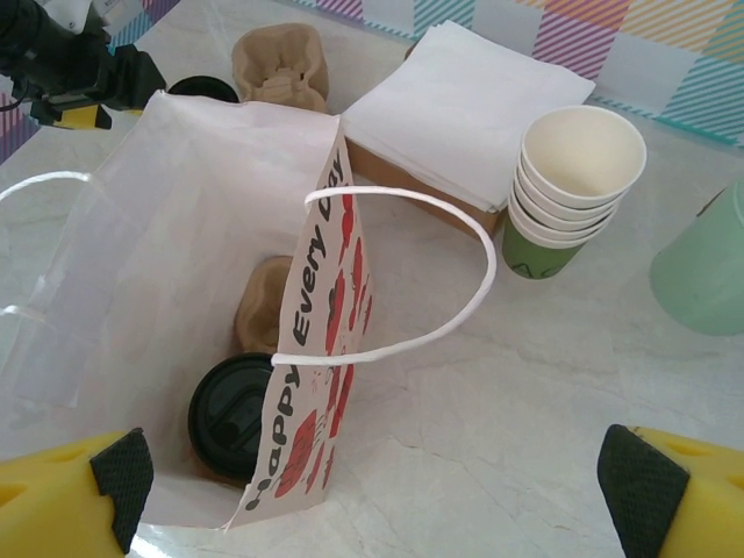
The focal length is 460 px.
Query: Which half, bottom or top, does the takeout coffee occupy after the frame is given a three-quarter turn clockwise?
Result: Bottom.
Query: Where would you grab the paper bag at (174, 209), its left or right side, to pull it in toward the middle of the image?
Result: Right.
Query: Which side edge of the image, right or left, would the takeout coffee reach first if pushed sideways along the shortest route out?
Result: Left.
